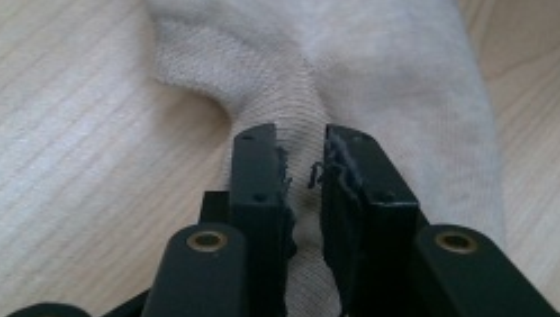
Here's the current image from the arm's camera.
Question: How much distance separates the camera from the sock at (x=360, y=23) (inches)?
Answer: Somewhere near 4.1 inches.

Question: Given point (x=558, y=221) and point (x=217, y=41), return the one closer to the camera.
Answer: point (x=217, y=41)

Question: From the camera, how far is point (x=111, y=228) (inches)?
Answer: It's about 3.9 inches away.

